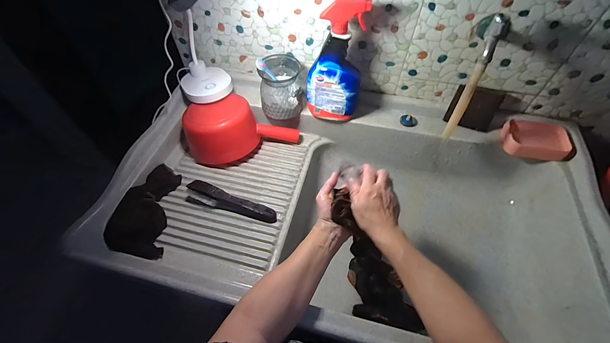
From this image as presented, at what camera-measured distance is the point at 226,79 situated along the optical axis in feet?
2.436

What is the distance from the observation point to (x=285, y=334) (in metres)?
0.437

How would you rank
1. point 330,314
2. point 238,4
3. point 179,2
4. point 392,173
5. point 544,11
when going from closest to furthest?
point 179,2 → point 330,314 → point 544,11 → point 238,4 → point 392,173

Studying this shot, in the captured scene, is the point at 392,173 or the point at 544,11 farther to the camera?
the point at 392,173

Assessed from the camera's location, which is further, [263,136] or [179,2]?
[263,136]

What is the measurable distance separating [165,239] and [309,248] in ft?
0.997

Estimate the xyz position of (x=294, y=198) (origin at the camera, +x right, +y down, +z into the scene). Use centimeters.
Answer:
(-2.5, 6.2, 67.8)

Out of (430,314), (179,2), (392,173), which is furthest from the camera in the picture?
(392,173)

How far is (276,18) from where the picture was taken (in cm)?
66.5

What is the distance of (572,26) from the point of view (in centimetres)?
54.5

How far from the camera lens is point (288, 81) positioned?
27.04 inches

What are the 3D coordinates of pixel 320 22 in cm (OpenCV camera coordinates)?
(3.3, -33.3, 65.3)

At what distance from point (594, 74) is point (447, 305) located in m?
0.581

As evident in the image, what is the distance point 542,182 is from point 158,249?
0.873 m

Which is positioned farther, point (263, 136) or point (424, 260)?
point (263, 136)

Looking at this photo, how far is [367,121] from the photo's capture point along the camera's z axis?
743mm

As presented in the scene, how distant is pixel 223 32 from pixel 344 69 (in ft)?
1.074

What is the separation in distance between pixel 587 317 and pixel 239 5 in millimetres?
906

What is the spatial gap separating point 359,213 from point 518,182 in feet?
1.561

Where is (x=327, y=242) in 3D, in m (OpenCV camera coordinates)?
(0.038, 0.124, 0.518)

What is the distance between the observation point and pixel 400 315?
62.2 cm

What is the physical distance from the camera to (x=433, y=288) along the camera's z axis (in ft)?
1.402

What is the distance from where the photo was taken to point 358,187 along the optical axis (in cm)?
55.1
